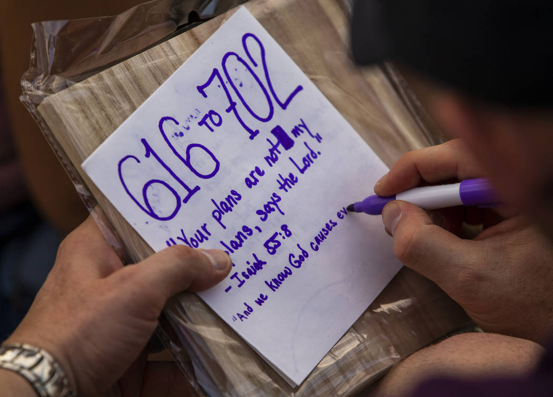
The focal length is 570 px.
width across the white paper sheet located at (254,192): 13.6 cm
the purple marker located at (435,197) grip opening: 1.4 cm
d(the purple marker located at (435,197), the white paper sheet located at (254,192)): 10.7 cm
